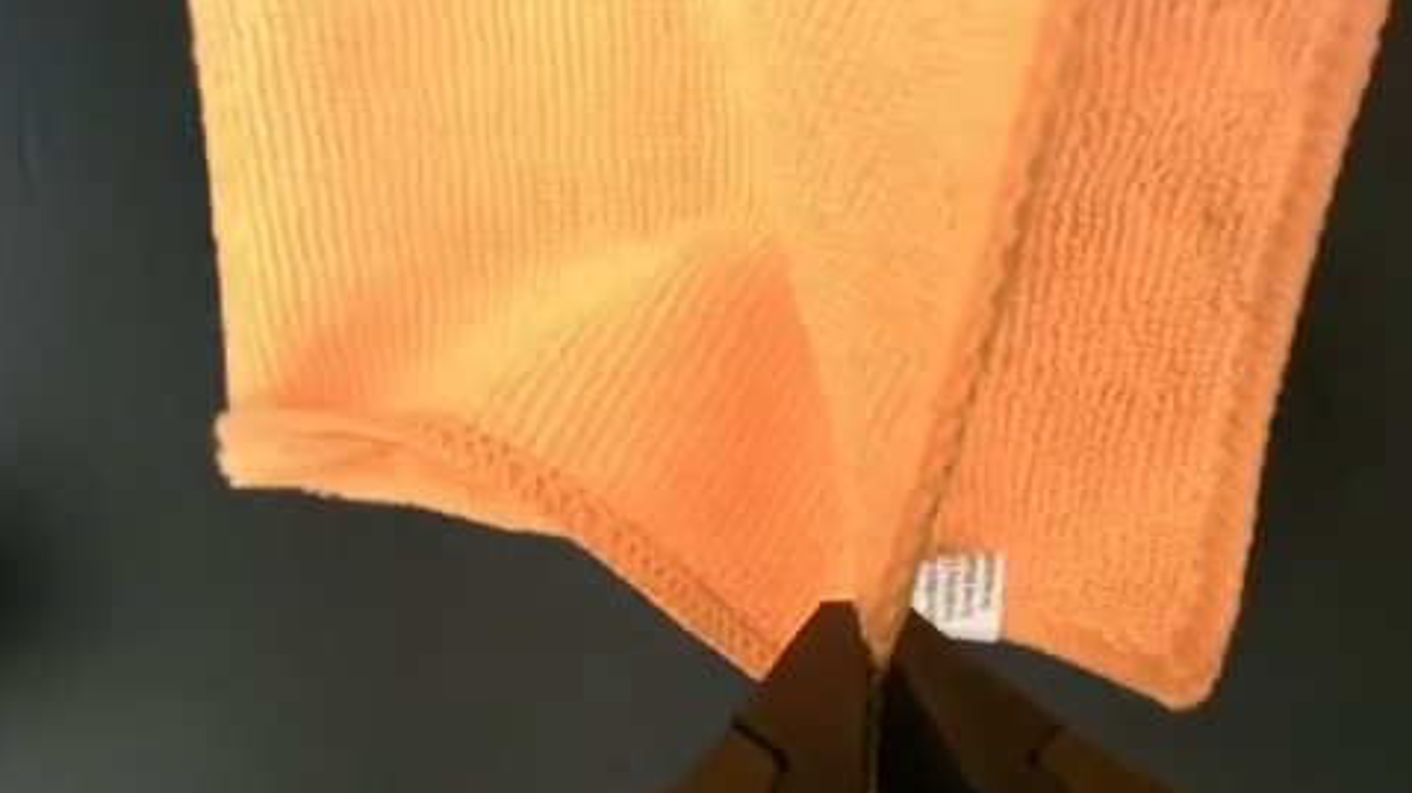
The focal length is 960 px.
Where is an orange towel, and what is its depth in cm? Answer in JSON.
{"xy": [762, 257], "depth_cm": 12.7}
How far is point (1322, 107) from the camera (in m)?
0.113
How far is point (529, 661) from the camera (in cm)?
16.7
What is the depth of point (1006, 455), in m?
0.129
